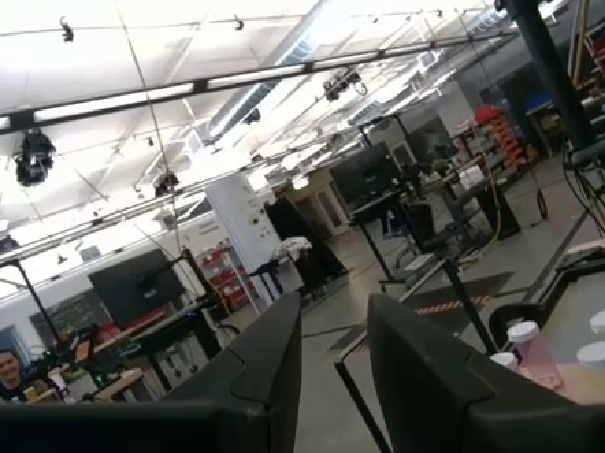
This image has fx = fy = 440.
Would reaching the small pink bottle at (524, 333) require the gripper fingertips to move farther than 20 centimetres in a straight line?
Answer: yes
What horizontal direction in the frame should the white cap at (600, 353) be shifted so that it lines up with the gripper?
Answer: left
